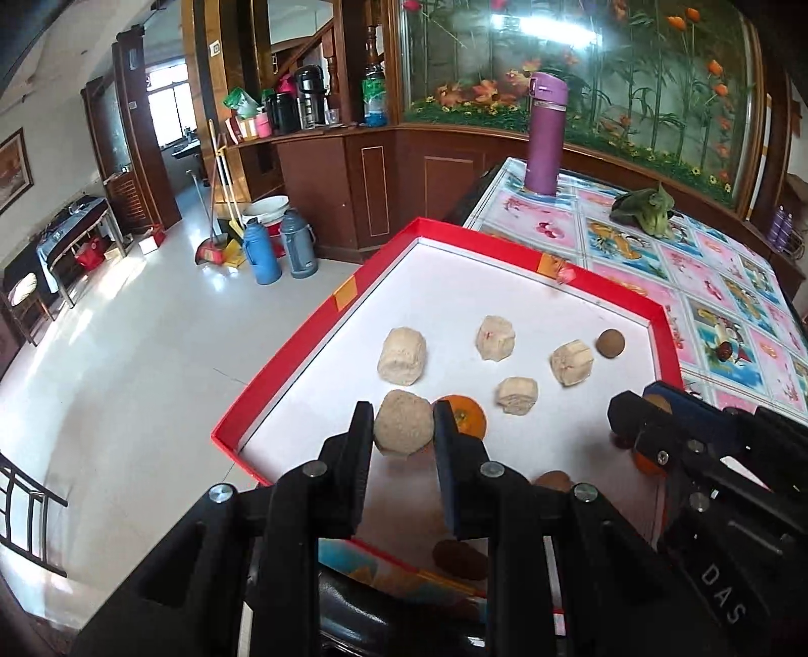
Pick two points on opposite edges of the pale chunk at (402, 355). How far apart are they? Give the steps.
Real size ≈ 2.6 cm
Endpoints: (382, 350), (424, 362)
Apparent size = sqrt((424 - 382)^2 + (362 - 350)^2) = 44 px
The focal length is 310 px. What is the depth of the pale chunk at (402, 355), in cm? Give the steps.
Distance from the camera = focal length * real size / apparent size = 310 * 2.6 / 44 = 18.3 cm
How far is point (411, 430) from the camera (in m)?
0.109
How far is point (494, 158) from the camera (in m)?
1.126
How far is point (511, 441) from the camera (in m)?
0.160
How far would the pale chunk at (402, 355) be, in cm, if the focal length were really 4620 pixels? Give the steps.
Distance from the camera = focal length * real size / apparent size = 4620 * 2.6 / 44 = 273.0 cm
